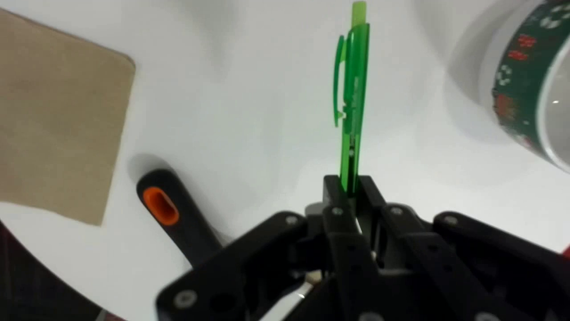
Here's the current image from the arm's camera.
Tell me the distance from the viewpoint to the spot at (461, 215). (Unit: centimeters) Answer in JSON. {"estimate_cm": 12.2}
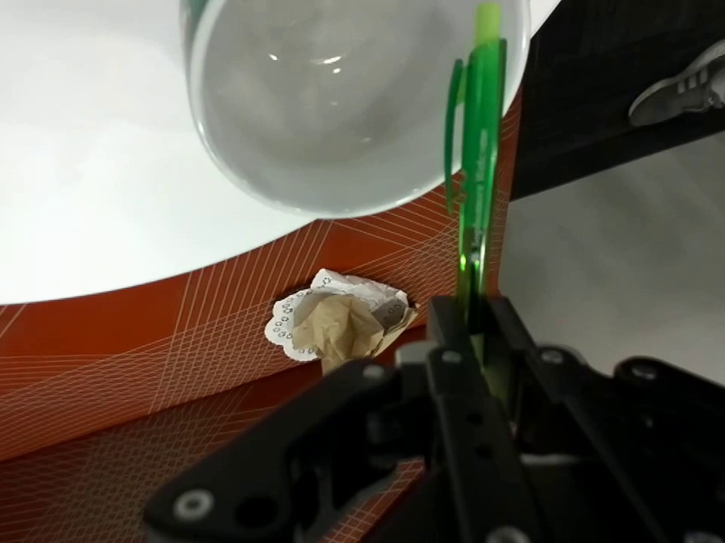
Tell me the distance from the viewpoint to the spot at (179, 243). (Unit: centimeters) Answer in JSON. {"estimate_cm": 34.9}
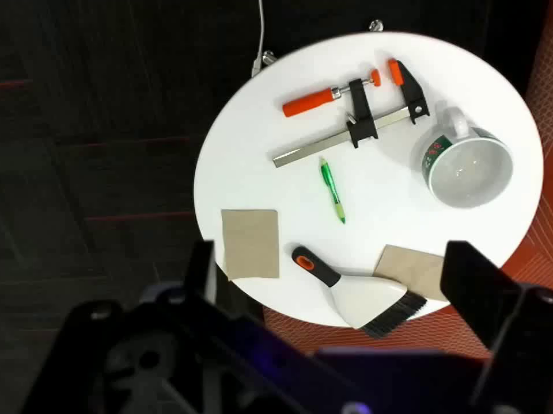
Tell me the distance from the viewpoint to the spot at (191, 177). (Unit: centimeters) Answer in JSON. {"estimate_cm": 148.7}
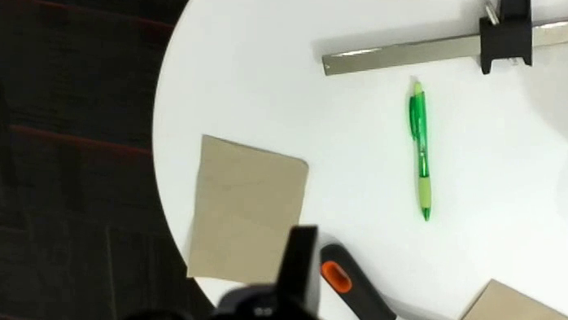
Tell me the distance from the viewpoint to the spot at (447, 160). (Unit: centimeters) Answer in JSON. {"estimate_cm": 53.9}
